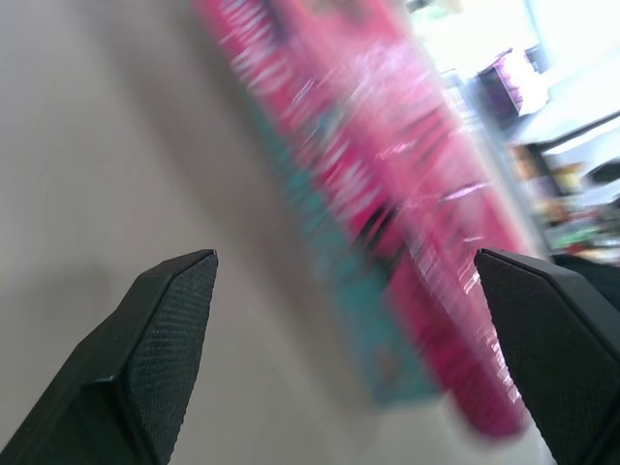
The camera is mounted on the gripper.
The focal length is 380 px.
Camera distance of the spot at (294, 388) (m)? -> 0.14m
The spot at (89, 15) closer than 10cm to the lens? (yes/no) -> No
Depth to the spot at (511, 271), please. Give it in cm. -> 9cm
